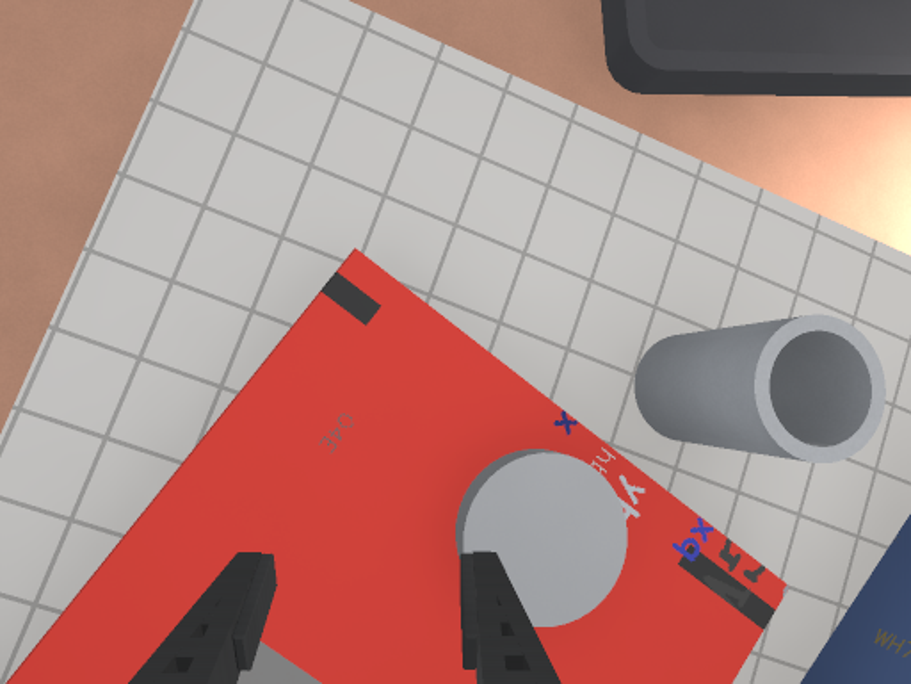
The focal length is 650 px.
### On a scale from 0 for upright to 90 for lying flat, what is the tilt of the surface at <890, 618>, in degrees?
0

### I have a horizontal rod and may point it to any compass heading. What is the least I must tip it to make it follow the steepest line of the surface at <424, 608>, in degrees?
0

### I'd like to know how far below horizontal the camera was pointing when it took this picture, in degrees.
79

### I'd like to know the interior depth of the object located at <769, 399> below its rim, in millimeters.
52

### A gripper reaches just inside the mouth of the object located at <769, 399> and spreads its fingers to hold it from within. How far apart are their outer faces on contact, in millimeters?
25

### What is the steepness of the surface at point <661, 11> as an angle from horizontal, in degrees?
0

